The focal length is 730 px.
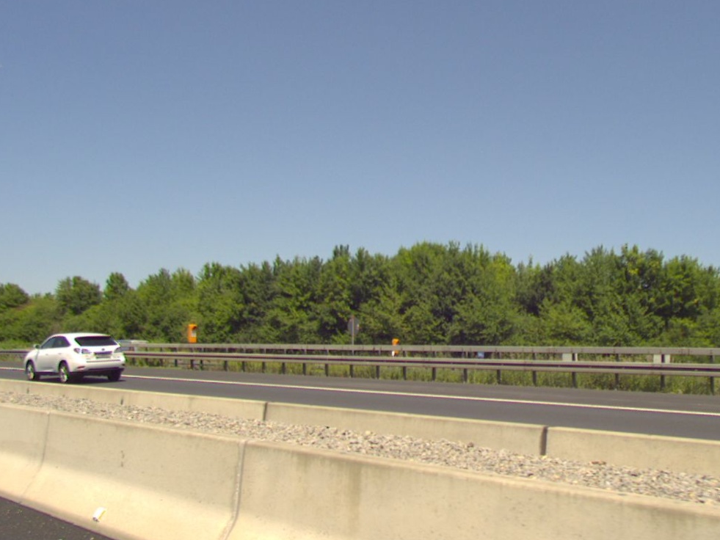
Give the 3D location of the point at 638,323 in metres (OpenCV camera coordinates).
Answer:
(24.31, 4.45, 61.96)

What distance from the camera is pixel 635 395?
17.4 m

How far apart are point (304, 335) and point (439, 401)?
6265cm

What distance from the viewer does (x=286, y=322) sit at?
80187 mm

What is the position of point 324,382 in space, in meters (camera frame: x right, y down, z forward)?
(-1.16, 3.67, 24.49)

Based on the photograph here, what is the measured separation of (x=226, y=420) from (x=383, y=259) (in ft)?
228

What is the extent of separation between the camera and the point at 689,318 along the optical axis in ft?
219

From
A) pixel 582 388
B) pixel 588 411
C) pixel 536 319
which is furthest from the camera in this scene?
pixel 536 319

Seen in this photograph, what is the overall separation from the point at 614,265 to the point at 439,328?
17.7 metres

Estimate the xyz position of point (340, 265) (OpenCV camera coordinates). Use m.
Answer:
(-2.04, -0.36, 80.07)

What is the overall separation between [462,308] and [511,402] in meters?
55.0

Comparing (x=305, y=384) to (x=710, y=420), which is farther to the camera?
(x=305, y=384)

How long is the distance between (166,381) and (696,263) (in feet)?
188

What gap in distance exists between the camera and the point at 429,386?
21.8 m

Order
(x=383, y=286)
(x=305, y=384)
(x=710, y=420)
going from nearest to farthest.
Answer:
1. (x=710, y=420)
2. (x=305, y=384)
3. (x=383, y=286)

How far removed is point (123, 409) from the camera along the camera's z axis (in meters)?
10.3

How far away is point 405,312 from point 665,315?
84.2 ft

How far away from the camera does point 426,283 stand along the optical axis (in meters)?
73.9

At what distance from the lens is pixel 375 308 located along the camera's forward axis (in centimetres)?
7567

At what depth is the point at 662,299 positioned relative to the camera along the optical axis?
63.5 meters

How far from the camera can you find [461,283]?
71683mm

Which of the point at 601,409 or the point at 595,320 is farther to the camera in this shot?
the point at 595,320

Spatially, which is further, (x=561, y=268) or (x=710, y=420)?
(x=561, y=268)
